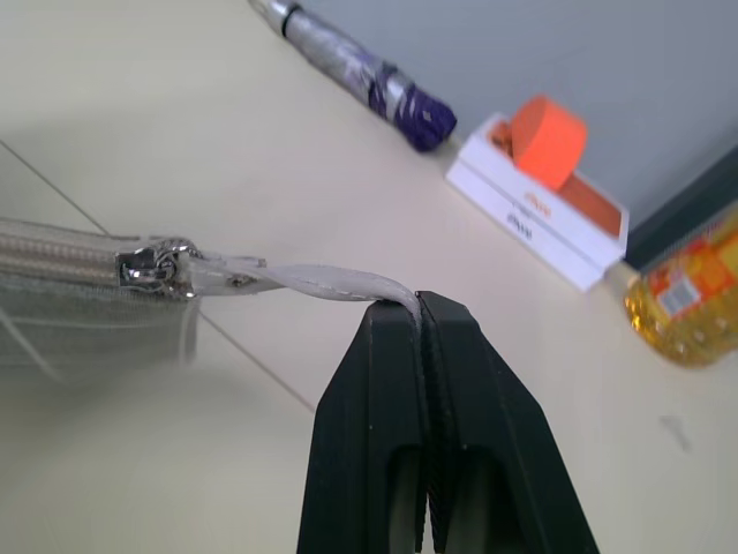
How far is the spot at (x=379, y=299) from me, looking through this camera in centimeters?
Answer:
Maybe 9.0 cm.
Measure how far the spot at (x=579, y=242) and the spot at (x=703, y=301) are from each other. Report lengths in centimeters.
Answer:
Around 11.3 cm, point to point.
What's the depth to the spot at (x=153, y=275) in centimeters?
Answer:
10.4 cm from the camera.
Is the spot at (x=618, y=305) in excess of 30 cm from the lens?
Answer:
yes
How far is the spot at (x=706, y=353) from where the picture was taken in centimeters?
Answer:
41.5 cm, roughly.
